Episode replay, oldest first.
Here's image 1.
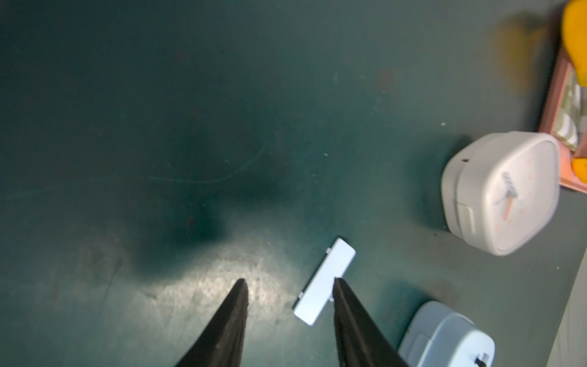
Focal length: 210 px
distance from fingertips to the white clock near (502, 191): 17.6 cm
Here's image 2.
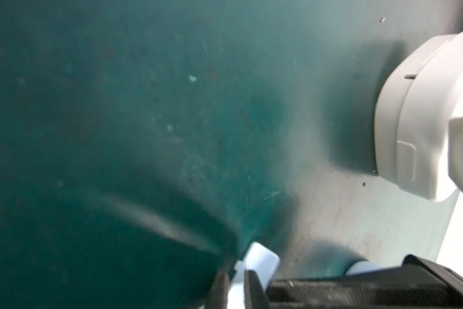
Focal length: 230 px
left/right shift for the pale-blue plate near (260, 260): right: 1.0 cm
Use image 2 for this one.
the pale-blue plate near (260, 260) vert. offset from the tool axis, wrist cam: up: 0.9 cm
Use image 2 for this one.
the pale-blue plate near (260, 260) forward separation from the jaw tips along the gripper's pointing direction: 0.6 cm
